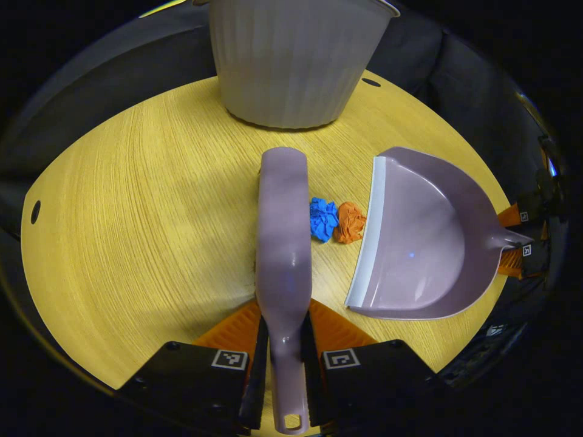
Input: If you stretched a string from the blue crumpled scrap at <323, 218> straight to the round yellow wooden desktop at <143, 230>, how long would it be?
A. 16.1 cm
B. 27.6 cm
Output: A. 16.1 cm
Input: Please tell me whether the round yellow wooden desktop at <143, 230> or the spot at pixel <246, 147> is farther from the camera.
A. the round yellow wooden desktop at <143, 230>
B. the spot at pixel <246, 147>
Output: B. the spot at pixel <246, 147>
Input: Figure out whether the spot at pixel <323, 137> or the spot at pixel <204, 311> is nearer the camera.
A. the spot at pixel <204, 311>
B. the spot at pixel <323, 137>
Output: A. the spot at pixel <204, 311>
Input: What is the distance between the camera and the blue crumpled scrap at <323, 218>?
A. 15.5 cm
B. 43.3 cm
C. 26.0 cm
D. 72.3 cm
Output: A. 15.5 cm
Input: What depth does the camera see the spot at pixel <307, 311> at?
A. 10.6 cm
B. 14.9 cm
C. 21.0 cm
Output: A. 10.6 cm
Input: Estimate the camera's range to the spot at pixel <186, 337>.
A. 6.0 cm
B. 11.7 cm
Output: B. 11.7 cm
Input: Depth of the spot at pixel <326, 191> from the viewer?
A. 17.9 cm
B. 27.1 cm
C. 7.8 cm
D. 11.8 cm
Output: A. 17.9 cm
